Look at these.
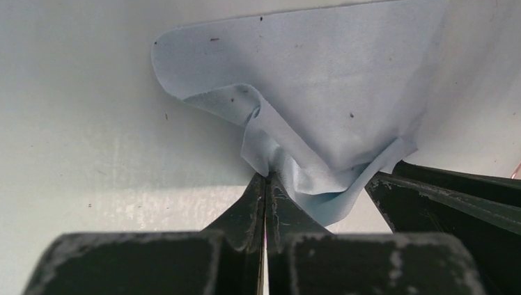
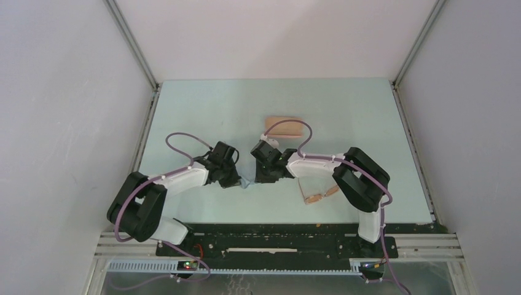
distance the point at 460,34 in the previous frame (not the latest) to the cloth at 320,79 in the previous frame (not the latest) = 8 cm
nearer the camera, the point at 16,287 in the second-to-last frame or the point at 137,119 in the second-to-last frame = The point at 137,119 in the second-to-last frame
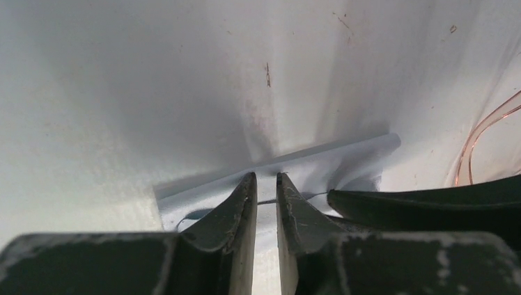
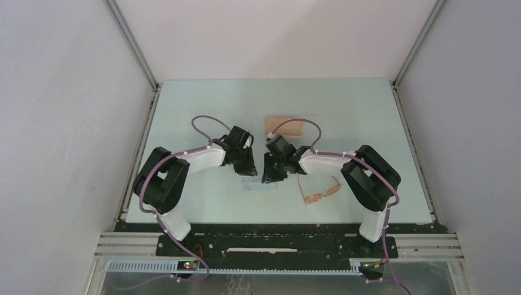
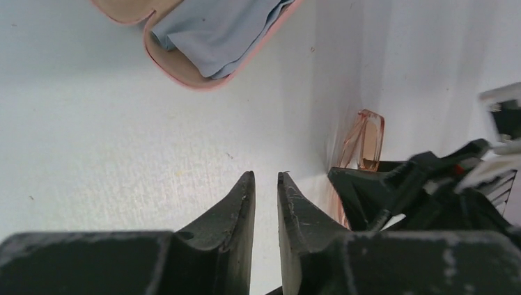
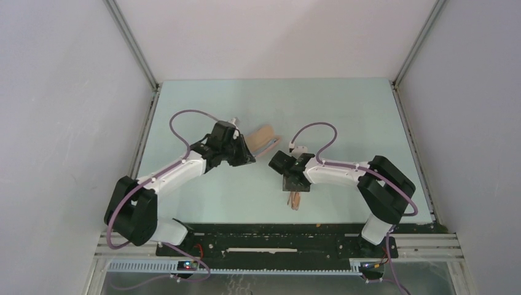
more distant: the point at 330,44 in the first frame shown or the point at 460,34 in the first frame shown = The point at 460,34 in the first frame shown
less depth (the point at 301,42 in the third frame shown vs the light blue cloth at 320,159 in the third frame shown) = The point at 301,42 in the third frame shown
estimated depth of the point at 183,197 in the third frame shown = 14 cm
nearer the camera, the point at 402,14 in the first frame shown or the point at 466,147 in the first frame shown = The point at 402,14 in the first frame shown
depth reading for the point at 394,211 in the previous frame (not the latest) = 22 cm
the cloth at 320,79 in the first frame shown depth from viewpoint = 13 cm
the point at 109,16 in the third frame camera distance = 9 cm
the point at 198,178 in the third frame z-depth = 14 cm
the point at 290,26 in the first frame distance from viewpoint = 12 cm
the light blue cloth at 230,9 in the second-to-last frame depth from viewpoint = 19 cm
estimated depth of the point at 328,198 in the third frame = 18 cm
